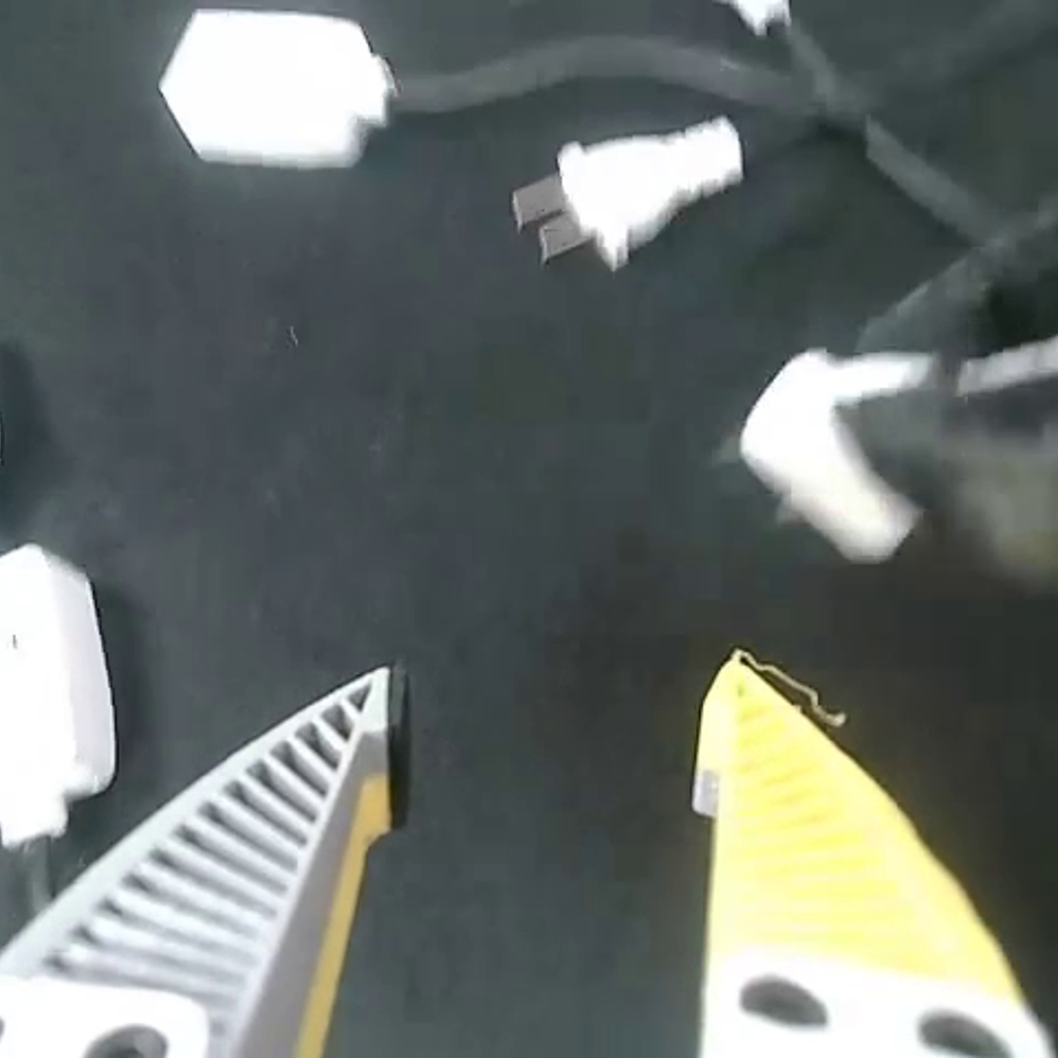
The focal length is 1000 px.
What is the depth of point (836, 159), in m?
0.234
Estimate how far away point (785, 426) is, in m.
0.122
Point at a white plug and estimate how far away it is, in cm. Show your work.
Location: (29, 662)
Edges: (25, 547), (42, 836)
Size in pixels = √((42 - 25)² + (836 - 547)²) = 289 px
Physical size ≈ 5.8 cm
Depth = focal length · physical size / size in pixels = 1000 · 5.8 / 289 = 20.1 cm
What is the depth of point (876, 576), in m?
0.195
